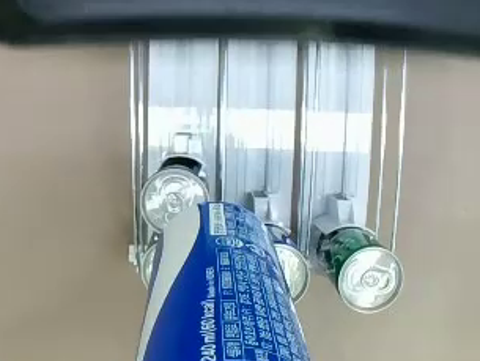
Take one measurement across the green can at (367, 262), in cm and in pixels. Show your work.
Actual size ≈ 4.8 cm
Edges: (334, 284), (387, 250)
Apparent size = √((387 - 334)² + (284 - 250)²) = 63 px
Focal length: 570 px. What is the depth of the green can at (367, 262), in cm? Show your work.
Depth = focal length · actual size / apparent size = 570 · 4.8 / 63 = 43.4 cm
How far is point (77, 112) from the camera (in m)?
0.530
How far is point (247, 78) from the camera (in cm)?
51.1
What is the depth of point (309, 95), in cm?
51.3
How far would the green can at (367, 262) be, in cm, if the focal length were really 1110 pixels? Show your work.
Depth = focal length · actual size / apparent size = 1110 · 4.8 / 63 = 84.6 cm
